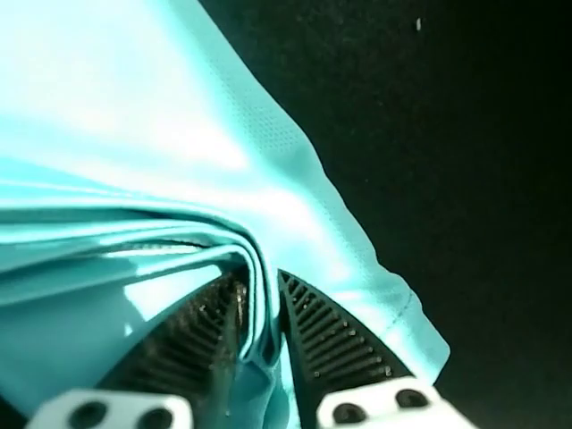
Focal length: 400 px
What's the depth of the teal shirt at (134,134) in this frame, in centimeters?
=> 13 centimeters
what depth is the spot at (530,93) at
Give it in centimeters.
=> 16 centimeters
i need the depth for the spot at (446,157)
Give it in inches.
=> 6 inches
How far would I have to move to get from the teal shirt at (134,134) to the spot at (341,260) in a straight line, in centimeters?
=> 8 centimeters
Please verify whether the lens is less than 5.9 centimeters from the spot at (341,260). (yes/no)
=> No
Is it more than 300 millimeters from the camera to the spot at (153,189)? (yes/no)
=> No
